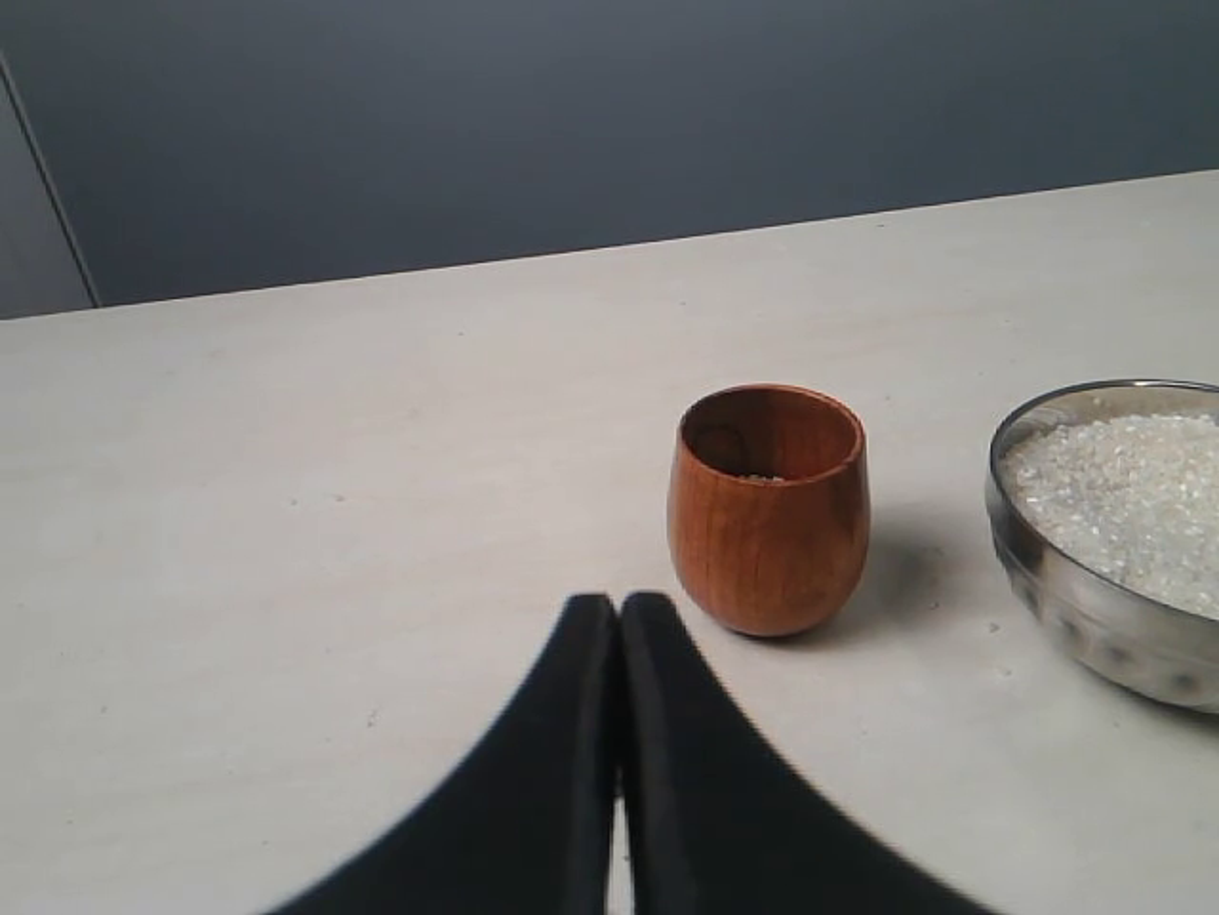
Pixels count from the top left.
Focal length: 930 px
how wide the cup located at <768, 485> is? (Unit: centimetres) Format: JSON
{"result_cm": 7.2}

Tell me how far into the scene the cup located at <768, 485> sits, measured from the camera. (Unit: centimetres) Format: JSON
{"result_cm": 31.1}

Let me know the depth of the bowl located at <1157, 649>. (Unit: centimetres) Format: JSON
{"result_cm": 28.4}

